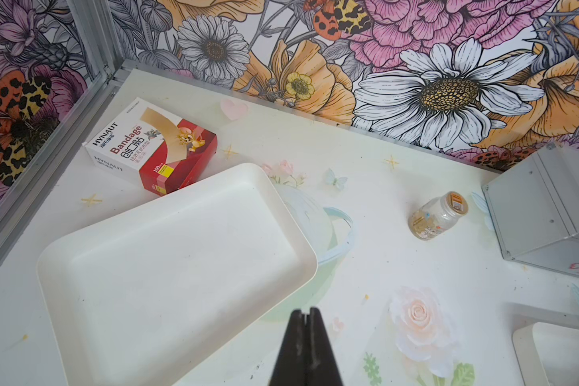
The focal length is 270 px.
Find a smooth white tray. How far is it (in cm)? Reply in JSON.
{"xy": [181, 274], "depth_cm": 34.3}
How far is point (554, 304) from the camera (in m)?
0.50
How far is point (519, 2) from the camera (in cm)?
39.1
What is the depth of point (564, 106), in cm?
52.0
